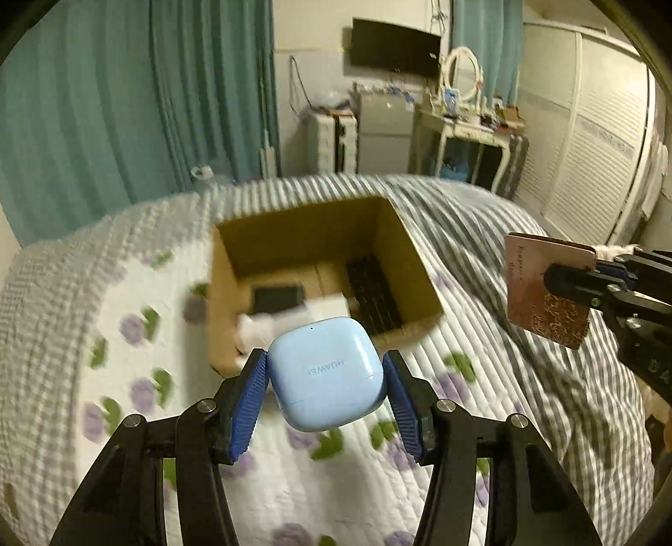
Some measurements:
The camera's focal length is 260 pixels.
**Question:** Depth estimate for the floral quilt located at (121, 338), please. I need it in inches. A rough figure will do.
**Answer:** Looks like 10 inches.

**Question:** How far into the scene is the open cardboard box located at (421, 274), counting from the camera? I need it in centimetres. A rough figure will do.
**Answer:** Looks like 26 centimetres.

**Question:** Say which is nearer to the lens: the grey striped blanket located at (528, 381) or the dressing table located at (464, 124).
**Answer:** Looks like the grey striped blanket.

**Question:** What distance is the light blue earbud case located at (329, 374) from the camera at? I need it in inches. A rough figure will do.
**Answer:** Around 4 inches.

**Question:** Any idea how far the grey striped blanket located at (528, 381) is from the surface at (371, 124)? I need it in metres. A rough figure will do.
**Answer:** Approximately 1.73 metres.

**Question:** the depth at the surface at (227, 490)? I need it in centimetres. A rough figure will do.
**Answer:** Depth: 17 centimetres.

